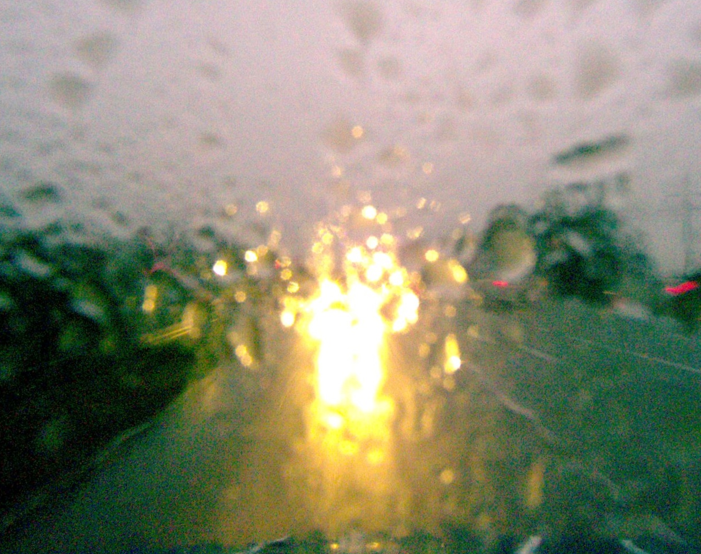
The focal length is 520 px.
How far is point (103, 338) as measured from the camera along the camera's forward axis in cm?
1423

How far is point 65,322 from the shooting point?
38.3 ft

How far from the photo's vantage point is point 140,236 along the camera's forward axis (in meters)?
20.1

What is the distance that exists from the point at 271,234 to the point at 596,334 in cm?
2861

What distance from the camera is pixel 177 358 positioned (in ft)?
33.9

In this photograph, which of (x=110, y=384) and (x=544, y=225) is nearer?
(x=110, y=384)

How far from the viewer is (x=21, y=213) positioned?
39.7 ft

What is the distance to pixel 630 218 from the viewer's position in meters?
62.5

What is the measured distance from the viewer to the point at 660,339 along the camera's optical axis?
1180cm

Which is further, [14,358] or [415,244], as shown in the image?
[415,244]

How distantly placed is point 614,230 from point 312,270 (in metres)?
35.3

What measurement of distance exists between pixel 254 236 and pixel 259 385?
103 feet

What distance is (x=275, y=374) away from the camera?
8.91m

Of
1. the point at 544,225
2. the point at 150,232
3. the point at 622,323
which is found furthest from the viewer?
the point at 544,225

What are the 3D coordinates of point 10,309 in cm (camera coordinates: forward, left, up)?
(1068, 689, -66)

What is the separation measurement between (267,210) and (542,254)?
25.6 metres

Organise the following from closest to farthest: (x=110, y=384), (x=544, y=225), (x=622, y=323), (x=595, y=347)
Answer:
(x=110, y=384) < (x=595, y=347) < (x=622, y=323) < (x=544, y=225)

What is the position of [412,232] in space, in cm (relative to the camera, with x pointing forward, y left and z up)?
(3746, -444, 323)

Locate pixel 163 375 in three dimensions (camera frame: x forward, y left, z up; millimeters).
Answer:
(8643, 3090, -1614)

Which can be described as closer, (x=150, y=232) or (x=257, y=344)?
(x=257, y=344)

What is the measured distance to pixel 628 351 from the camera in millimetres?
10342

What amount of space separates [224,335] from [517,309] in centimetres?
1155

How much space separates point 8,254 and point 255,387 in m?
7.80
